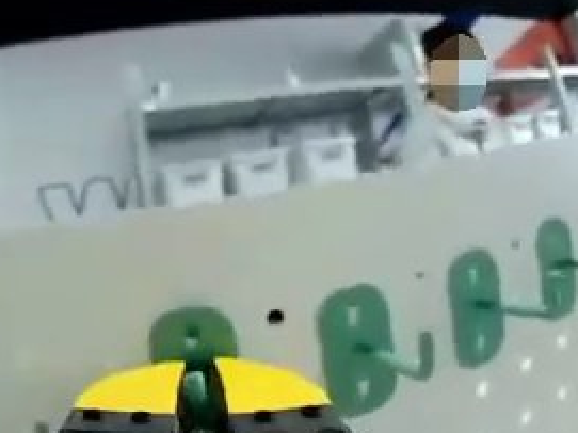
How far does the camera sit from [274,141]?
9.008 feet

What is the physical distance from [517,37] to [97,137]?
356.4 cm

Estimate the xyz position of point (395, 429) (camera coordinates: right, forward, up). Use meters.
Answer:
(0.041, 0.146, -0.076)

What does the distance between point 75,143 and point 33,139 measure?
26.0 centimetres

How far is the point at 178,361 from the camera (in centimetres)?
12.4

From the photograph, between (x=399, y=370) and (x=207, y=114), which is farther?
(x=207, y=114)

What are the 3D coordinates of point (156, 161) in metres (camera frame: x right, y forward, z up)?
(-0.717, 2.378, 0.297)

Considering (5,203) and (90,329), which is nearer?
(90,329)

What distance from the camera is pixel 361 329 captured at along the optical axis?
0.476 ft

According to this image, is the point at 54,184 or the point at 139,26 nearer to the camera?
the point at 54,184

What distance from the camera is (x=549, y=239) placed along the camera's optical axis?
0.575 feet

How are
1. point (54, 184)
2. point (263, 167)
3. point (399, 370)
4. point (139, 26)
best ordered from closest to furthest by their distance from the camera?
point (399, 370) → point (263, 167) → point (54, 184) → point (139, 26)

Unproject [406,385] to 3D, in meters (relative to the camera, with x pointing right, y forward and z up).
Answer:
(0.043, 0.149, -0.059)

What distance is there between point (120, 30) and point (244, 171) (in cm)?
134.0

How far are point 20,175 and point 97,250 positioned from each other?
8.355 ft

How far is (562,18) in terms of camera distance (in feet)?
12.430

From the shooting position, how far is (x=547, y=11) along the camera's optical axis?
369.7 cm

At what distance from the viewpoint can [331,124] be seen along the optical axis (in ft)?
9.491

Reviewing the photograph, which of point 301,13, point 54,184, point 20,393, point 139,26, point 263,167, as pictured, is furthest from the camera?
point 301,13

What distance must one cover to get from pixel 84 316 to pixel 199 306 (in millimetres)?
34

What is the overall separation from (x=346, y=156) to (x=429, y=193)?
6.726ft

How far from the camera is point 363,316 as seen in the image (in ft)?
0.477

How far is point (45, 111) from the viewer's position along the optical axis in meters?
2.304
